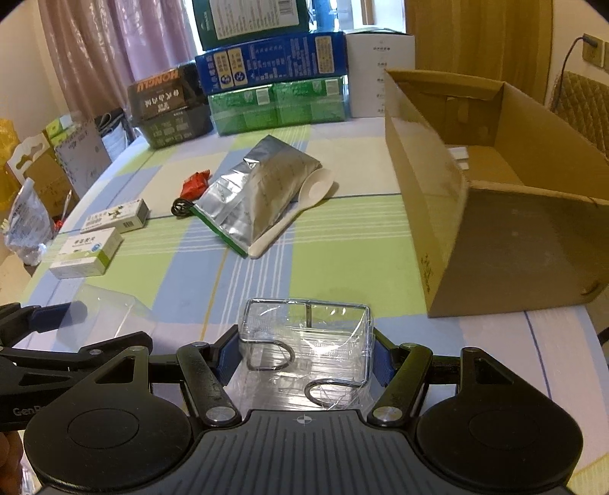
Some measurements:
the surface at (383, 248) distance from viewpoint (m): 0.284
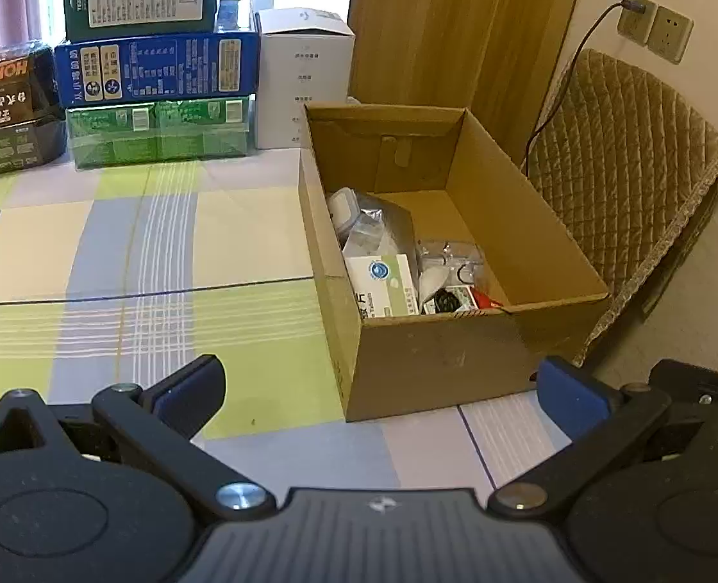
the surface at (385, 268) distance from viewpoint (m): 0.422
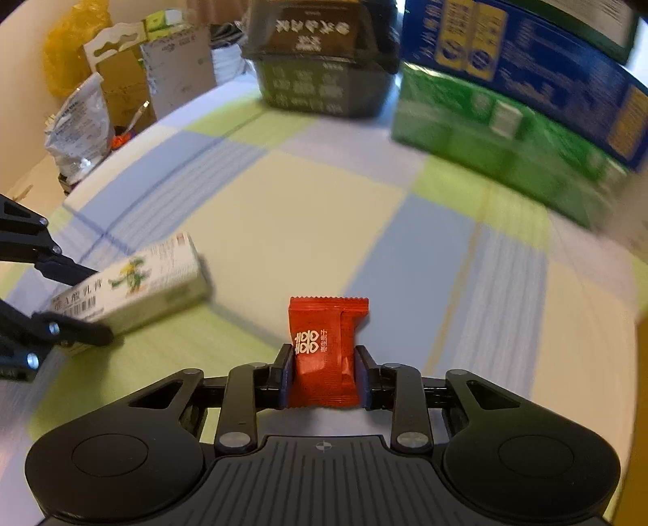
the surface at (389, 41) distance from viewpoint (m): 0.246
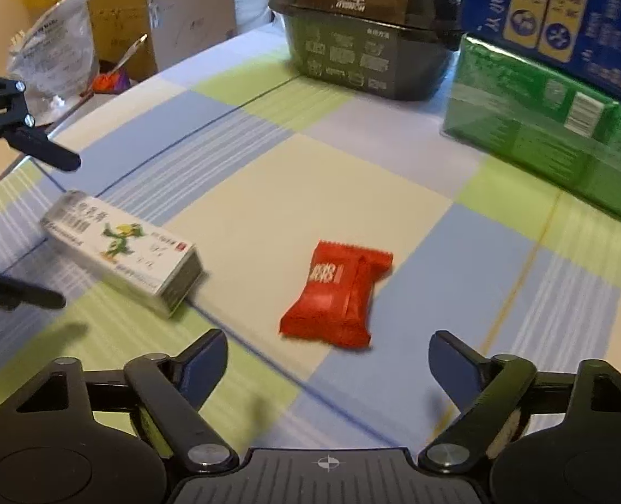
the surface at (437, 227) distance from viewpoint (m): 0.270
